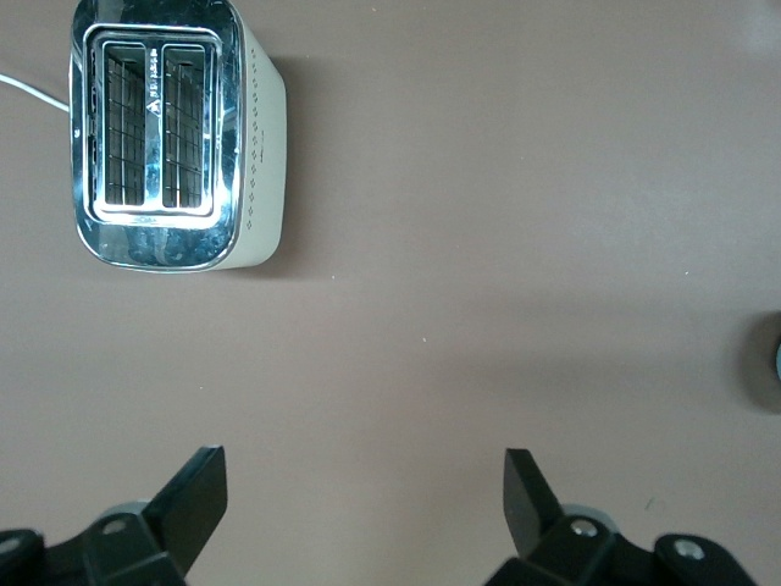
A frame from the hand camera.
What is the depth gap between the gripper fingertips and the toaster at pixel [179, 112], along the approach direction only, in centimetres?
30.0 cm
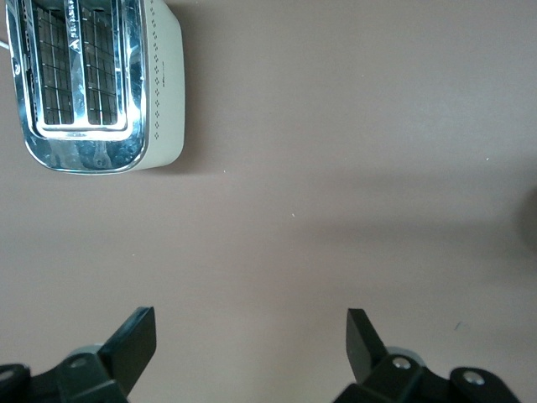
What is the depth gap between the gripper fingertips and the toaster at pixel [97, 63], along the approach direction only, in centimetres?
24.6 cm
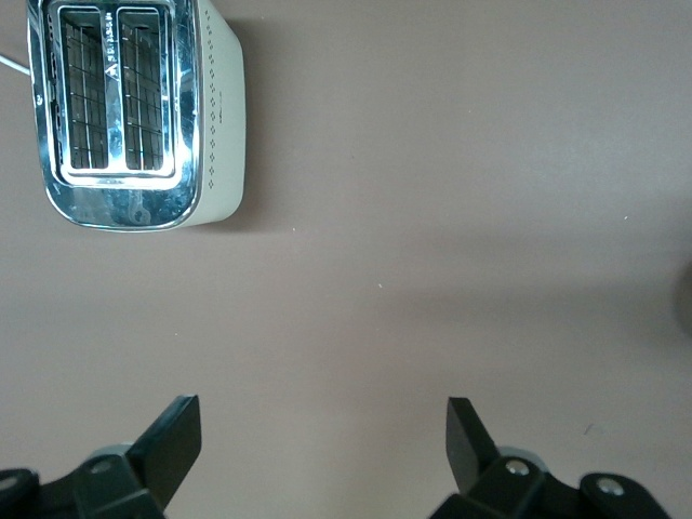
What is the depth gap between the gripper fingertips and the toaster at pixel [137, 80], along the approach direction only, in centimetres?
25.6 cm
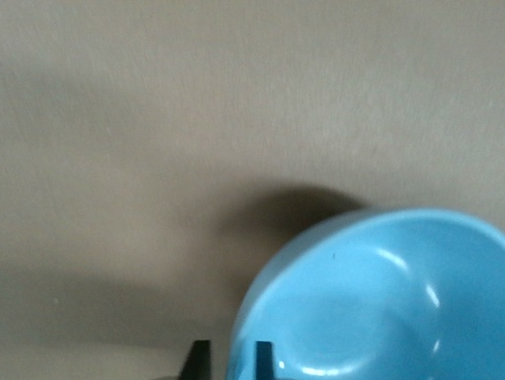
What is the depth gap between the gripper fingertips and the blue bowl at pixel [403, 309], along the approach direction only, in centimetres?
2.7 cm
